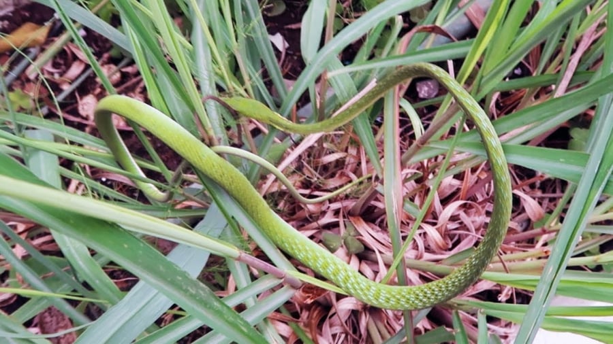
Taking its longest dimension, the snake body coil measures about 28.0 centimetres.
